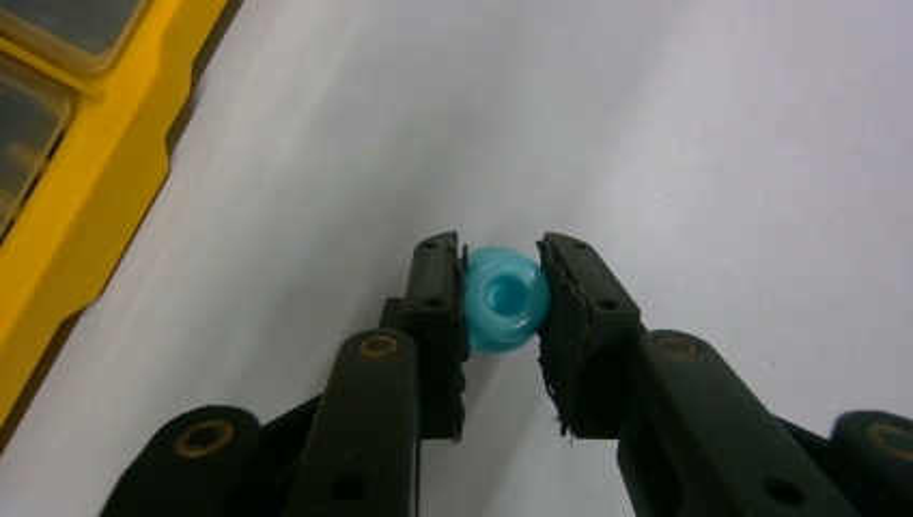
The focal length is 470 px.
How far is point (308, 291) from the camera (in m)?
0.145
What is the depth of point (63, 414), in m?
0.150
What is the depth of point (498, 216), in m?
0.142
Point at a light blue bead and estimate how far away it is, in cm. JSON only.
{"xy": [509, 296], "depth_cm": 9.8}
